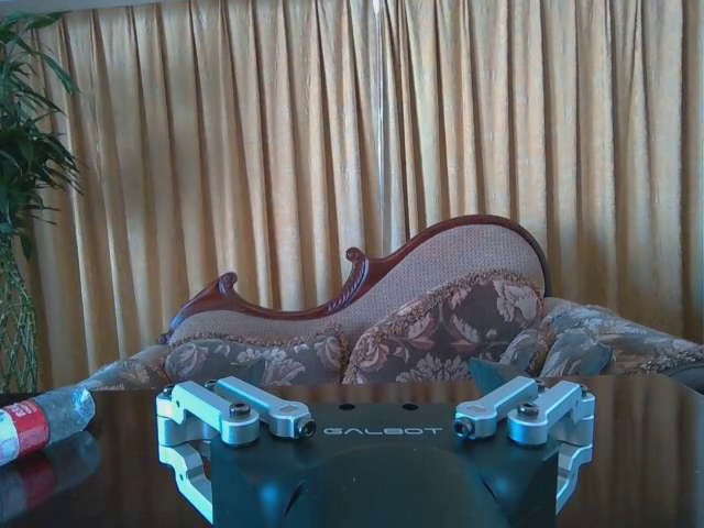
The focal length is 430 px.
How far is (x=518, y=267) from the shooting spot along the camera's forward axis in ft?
5.695

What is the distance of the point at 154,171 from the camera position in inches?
96.25

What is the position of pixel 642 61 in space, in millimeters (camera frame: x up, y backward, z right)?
(1095, -2268, 1568)

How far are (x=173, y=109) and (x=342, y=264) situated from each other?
4.239 ft

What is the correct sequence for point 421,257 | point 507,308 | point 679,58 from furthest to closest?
point 679,58 > point 421,257 > point 507,308

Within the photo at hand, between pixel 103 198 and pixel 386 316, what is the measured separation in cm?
184.7

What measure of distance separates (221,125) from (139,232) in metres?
0.781

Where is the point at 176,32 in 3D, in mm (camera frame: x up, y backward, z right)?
(1301, -2364, -946)

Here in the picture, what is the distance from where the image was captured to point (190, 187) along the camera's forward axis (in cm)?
244.4

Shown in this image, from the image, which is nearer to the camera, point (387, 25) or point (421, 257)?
point (421, 257)

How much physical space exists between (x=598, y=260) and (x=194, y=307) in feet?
6.909

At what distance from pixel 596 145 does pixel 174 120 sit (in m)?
2.330

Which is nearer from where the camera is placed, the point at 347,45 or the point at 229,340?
the point at 229,340

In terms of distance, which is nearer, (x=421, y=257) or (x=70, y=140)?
(x=421, y=257)

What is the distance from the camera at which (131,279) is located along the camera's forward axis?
2.507m

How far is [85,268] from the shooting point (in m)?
2.501

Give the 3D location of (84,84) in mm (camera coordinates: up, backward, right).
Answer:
(1038, -2418, -1492)

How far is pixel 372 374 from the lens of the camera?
5.066 feet

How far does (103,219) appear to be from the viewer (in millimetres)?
2482

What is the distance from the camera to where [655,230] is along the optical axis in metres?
2.316

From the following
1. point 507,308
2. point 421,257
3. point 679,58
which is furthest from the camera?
point 679,58

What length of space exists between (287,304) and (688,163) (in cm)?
226.2

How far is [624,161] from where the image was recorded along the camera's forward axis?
2.304 m
